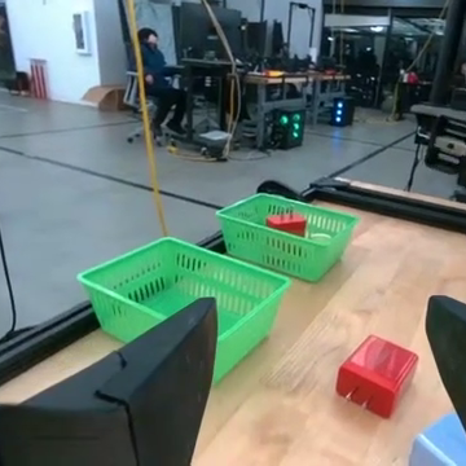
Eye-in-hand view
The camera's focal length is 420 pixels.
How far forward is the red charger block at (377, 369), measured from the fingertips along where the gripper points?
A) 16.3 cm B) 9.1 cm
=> A
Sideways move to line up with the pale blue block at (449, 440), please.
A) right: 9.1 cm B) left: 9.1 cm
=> A
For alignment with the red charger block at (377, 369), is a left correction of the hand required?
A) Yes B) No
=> B
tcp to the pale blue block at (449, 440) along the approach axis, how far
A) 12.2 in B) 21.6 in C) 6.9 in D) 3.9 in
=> D
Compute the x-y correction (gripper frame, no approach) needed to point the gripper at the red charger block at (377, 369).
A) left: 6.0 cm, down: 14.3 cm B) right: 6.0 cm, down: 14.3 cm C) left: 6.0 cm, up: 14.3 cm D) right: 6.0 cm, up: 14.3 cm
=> B
